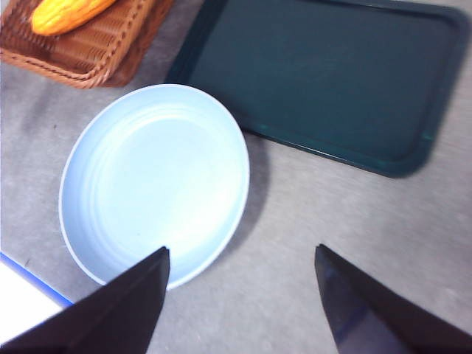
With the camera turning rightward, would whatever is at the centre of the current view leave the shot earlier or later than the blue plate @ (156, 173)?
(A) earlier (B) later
B
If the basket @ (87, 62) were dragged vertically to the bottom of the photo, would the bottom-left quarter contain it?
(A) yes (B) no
A
